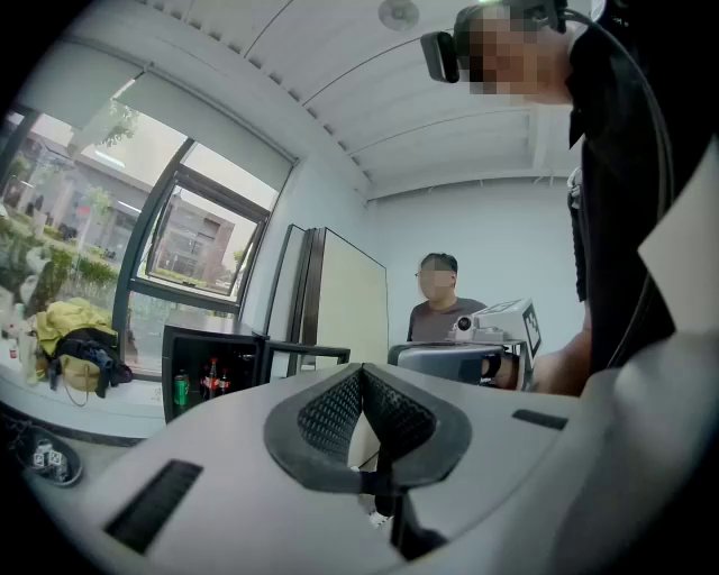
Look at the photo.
Tell me how far into the scene the surface at (471,331) sits, measured from the camera.
17.6 cm or so.

Distance of the surface at (473,275) from the lens?
About 132.6 cm.

What is the distance between the camera and the surface at (289,165)?
Roughly 142.6 cm.

